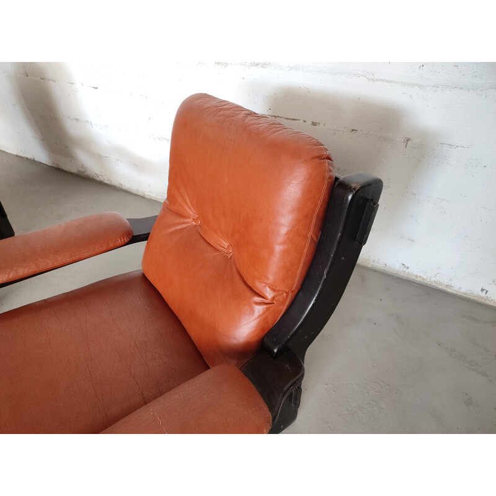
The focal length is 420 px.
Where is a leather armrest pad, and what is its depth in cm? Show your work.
Location: (203, 408)
Opposite edges: (101, 433), (261, 398)
Span in pixels = sqrt((261 - 101)^2 + (433 - 398)^2) = 164 px
Physical span ≈ 25.0 cm
Depth = focal length * physical span / span in pixels = 420 * 25.0 / 164 = 64.0 cm
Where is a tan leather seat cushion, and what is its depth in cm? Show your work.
Location: (235, 224)
Opposite edges: (217, 364), (250, 111)
Span in pixels = sqrt((250 - 217)^2 + (364 - 111)^2) = 255 px
Physical span ≈ 47.0 cm
Depth = focal length * physical span / span in pixels = 420 * 47.0 / 255 = 77.4 cm
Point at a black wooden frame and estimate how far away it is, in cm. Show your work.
Location: (315, 297)
Opposite edges: (271, 431), (367, 175)
Span in pixels = sqrt((367 - 271)^2 + (431 - 175)^2) = 273 px
Physical span ≈ 45.9 cm
Depth = focal length * physical span / span in pixels = 420 * 45.9 / 273 = 70.6 cm
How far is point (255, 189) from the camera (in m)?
0.71
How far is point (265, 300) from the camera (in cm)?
74.1
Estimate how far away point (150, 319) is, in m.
0.95
